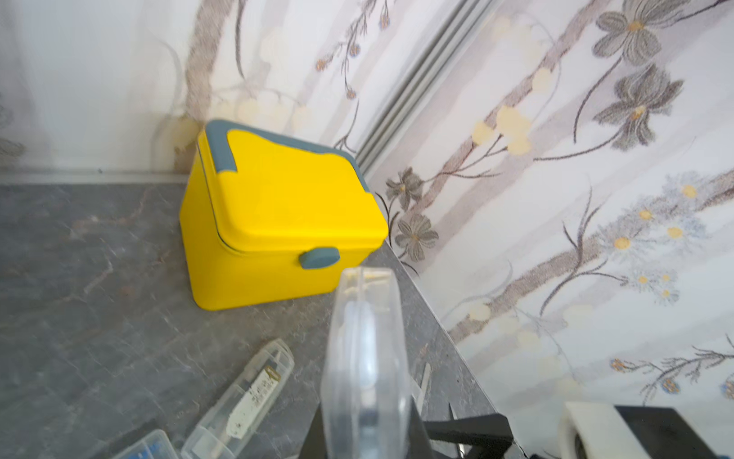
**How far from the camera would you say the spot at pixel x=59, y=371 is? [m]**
It's roughly 0.248 meters from the lens.

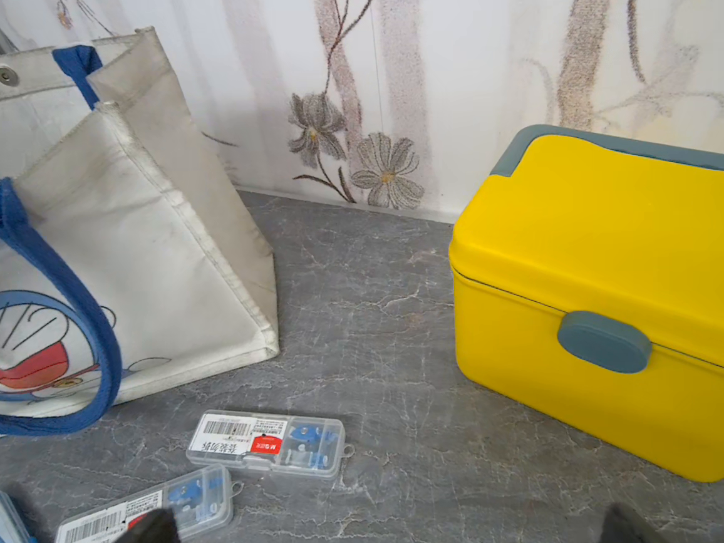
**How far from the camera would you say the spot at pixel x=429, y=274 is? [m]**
It's roughly 0.463 meters from the lens.

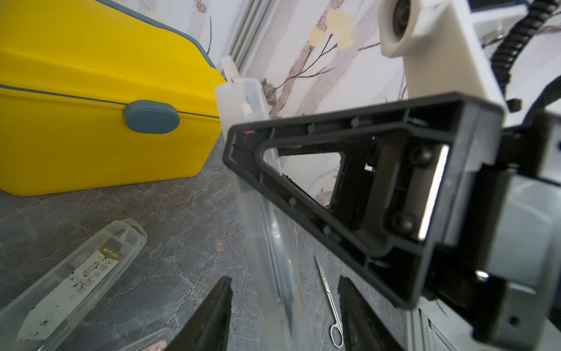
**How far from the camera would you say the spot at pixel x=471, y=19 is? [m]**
It's roughly 0.076 meters from the lens.

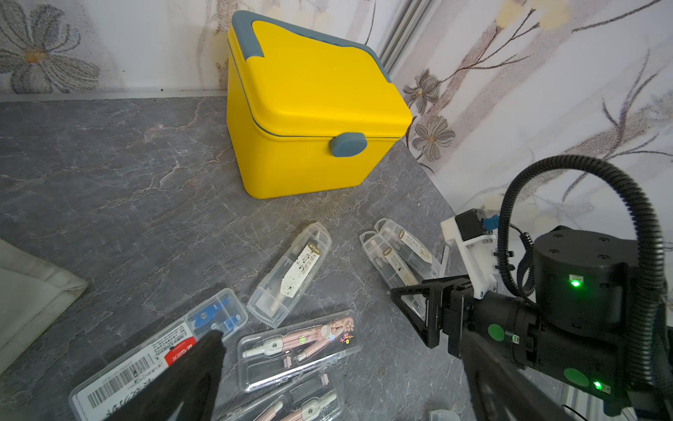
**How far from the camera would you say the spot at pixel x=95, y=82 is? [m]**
It's roughly 0.305 meters from the lens.

